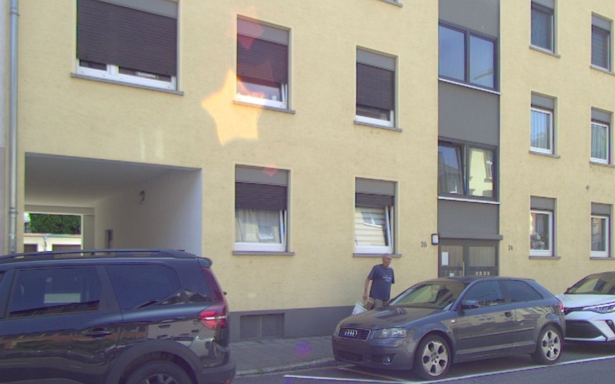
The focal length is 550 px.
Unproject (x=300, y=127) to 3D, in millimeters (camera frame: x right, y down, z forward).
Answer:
(-167, -1254, 11537)

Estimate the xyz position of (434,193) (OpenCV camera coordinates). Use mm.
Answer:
(3066, 51, 13636)

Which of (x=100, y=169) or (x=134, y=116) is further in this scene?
(x=100, y=169)

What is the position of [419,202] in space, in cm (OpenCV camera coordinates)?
(264, 25, 1325)

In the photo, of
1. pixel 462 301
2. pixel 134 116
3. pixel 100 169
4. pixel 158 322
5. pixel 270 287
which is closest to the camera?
pixel 158 322

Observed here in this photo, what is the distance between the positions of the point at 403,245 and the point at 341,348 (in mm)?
5333

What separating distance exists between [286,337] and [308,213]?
2521 mm

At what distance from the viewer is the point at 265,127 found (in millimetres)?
11084

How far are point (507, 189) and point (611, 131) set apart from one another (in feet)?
17.7

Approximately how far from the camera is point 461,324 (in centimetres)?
808

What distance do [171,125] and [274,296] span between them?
368 cm

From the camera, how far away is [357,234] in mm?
12638

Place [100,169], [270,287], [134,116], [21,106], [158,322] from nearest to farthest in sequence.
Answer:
[158,322]
[21,106]
[134,116]
[270,287]
[100,169]

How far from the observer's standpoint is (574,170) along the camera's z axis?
16.8 metres

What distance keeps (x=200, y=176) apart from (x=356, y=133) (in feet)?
12.6

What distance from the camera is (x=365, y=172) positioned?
12.4 meters

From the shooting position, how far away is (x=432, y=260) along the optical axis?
43.7 ft

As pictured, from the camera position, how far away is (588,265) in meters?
17.0

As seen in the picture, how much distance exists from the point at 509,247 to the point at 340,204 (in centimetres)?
571

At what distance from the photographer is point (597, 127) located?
1816 cm

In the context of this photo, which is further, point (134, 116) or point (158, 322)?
point (134, 116)

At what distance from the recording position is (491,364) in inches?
335
